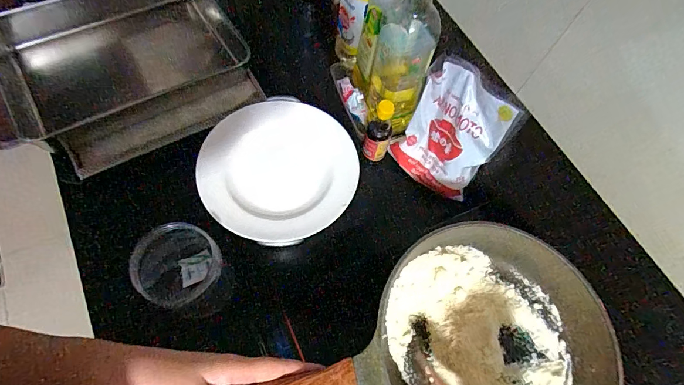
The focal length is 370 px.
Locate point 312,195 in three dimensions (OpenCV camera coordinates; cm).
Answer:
(-4.1, 0.4, 51.1)

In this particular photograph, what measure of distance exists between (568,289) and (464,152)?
0.228 metres

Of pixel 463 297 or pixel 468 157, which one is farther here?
pixel 468 157

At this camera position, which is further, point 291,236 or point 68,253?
point 68,253

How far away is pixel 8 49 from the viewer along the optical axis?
2.126 ft

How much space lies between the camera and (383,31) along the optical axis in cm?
55.8

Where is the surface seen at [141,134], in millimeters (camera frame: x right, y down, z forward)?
(-330, -96, 613)

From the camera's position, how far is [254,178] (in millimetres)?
518

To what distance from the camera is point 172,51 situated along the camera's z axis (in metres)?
0.803

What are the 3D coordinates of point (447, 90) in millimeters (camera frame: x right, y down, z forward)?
(156, -151, 550)

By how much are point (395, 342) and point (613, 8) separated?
0.409 meters

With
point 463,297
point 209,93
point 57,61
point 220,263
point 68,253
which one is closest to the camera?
point 463,297

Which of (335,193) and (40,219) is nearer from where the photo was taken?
(335,193)

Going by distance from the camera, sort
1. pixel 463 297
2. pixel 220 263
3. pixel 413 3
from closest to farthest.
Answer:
1. pixel 463 297
2. pixel 413 3
3. pixel 220 263

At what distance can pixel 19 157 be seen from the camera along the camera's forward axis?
5.063ft

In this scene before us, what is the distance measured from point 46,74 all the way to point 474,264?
2.720 feet

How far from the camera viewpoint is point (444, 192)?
0.625m

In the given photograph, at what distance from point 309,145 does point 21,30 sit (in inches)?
23.27

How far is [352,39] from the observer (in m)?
0.679

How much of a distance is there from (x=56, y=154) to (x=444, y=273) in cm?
58.2

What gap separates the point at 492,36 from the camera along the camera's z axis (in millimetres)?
469

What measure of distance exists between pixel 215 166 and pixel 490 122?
38.6cm

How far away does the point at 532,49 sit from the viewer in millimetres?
444
